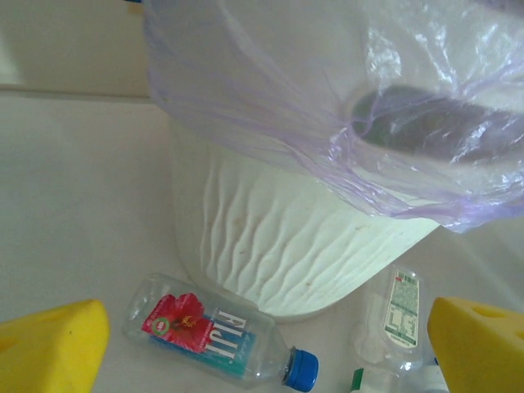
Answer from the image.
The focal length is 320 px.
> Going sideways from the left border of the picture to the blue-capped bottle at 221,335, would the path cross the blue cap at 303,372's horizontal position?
no
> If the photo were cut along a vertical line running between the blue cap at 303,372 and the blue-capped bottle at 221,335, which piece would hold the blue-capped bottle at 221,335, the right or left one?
left
